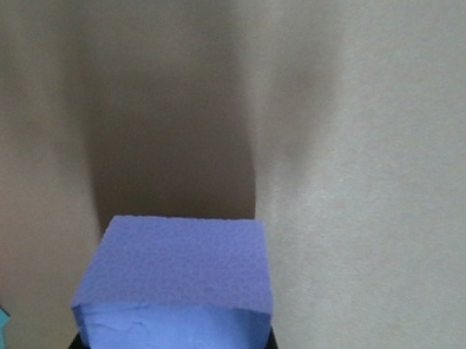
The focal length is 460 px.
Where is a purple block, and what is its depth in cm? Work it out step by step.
Location: (172, 300)
Edge pixels: (83, 337), (264, 342)
Size in pixels = √((264 - 83)² + (342 - 337)²) = 181 px
Actual size ≈ 5.3 cm
Distance from the camera = focal length × actual size / size in pixels = 460 × 5.3 / 181 = 13.5 cm
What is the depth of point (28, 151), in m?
0.194
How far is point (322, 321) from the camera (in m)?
0.211
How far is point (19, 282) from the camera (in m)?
0.223
